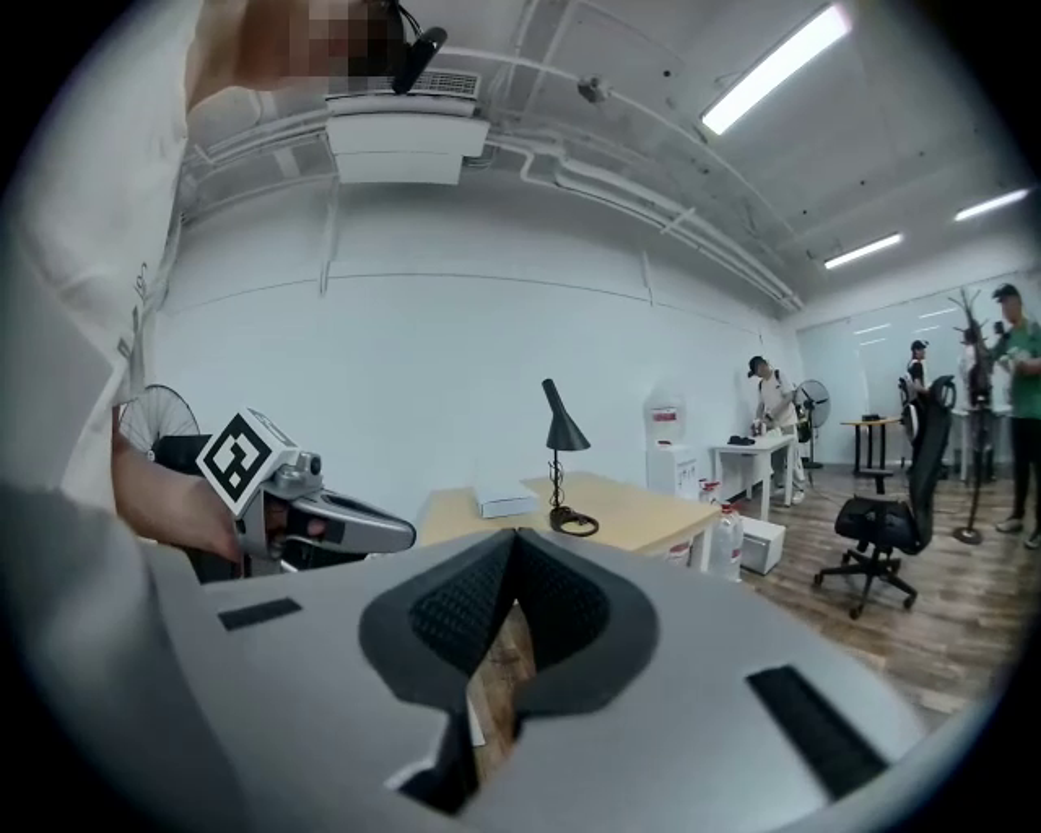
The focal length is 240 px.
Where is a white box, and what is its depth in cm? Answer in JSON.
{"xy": [496, 498], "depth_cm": 94.9}
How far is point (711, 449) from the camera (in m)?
2.13
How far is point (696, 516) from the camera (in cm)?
70.1
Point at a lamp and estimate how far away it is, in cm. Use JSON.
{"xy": [565, 435], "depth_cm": 74.9}
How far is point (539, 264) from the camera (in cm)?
170.8
